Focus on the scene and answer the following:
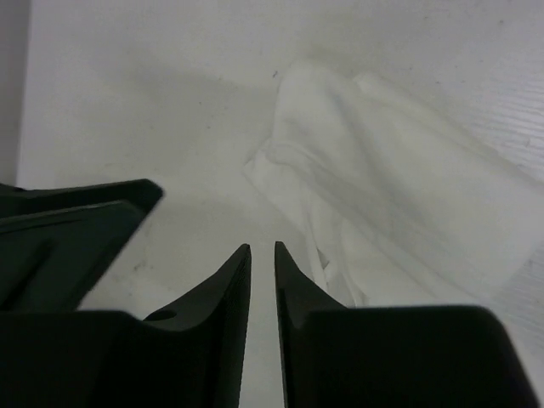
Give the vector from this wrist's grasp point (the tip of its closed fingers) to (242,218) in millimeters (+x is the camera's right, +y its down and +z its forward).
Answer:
(-21, -10, 138)

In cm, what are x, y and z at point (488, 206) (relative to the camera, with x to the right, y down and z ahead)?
(12.8, -0.1, 19.8)

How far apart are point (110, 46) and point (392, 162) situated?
12.81 inches

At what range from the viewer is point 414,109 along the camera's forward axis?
214 millimetres

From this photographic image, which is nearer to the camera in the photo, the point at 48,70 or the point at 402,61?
the point at 402,61

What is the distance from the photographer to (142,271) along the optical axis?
1.171 ft

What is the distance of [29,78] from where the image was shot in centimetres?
44.7

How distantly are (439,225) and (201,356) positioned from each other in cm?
18.6

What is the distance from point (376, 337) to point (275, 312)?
0.256 meters

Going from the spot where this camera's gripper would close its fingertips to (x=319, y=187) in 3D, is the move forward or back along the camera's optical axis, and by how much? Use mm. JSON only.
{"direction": "forward", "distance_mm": 101}

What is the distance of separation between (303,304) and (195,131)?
0.257 meters

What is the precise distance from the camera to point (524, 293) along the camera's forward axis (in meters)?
0.192

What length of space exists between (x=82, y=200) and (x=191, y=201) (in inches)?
5.77

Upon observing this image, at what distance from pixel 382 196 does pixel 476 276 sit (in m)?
0.075

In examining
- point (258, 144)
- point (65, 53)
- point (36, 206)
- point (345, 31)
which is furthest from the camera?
point (65, 53)

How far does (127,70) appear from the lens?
0.348m

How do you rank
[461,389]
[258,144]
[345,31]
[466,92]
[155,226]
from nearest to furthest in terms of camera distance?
[461,389]
[466,92]
[345,31]
[258,144]
[155,226]

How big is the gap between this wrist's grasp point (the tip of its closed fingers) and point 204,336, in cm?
7.7

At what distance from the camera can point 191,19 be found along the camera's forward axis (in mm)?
301

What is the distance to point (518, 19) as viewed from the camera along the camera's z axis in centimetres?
18.5

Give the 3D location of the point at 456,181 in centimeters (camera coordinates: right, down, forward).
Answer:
(11.3, -1.6, 20.5)

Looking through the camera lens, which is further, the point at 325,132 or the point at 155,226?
the point at 155,226

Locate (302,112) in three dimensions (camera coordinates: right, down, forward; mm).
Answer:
(22, -72, 253)

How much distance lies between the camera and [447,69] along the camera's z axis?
0.204 meters

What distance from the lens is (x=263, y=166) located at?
27.3 cm

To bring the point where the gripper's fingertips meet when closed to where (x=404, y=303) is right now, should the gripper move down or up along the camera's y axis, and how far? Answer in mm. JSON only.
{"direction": "down", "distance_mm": 46}

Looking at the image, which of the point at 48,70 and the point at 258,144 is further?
the point at 48,70
